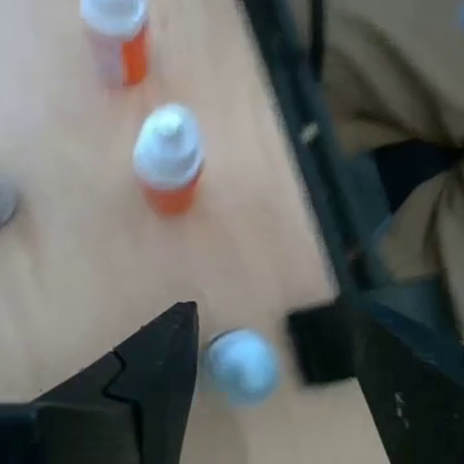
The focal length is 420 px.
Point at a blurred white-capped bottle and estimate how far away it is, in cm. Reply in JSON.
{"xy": [241, 364], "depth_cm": 11.0}
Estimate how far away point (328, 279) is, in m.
0.14
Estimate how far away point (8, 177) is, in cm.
13.3
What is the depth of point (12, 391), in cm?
12.1
